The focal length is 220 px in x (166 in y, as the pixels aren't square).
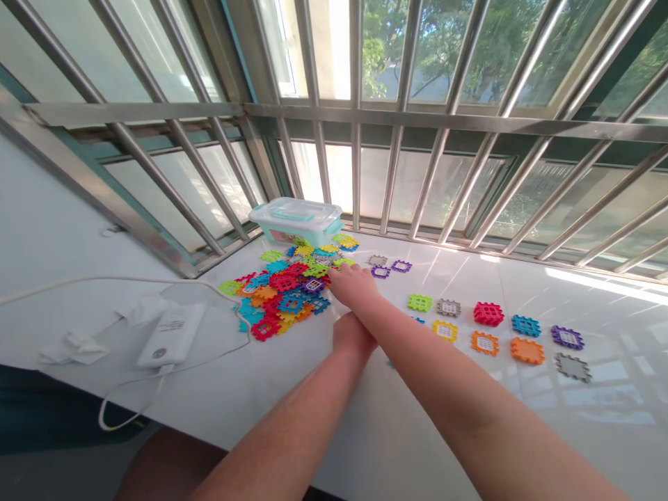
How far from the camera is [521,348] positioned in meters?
0.363

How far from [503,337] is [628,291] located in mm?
555

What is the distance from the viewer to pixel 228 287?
58.8 cm

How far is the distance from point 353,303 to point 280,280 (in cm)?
23.2

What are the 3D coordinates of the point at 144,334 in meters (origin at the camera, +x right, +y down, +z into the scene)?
(-0.364, 0.218, 0.487)

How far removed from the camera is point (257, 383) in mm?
397

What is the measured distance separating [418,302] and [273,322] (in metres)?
0.328

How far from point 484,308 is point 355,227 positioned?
495 millimetres

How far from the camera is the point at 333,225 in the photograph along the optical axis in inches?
25.69

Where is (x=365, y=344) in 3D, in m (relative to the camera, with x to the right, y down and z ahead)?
(0.057, 0.219, 0.371)

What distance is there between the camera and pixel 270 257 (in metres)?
0.672

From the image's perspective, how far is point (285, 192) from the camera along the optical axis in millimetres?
847

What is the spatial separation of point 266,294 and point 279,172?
54.7 cm

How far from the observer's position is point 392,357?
11.98 inches

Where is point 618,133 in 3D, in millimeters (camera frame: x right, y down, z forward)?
(500, -274, 306)

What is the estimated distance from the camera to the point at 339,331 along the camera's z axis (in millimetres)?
413

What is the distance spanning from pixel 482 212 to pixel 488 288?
0.968ft

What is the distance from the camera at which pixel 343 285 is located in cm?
44.0
